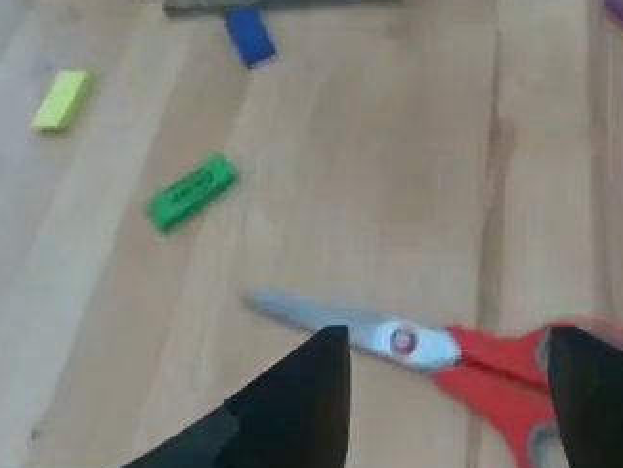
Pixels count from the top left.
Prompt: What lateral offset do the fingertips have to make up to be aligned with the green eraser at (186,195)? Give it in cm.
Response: Left 11.7 cm

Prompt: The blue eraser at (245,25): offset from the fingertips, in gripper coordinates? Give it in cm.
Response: Left 10.2 cm; up 5.4 cm; forward 29.7 cm

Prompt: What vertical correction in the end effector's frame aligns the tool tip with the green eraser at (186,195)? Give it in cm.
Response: Down 2.7 cm

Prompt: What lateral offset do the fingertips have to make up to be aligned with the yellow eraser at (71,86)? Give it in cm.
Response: Left 20.8 cm

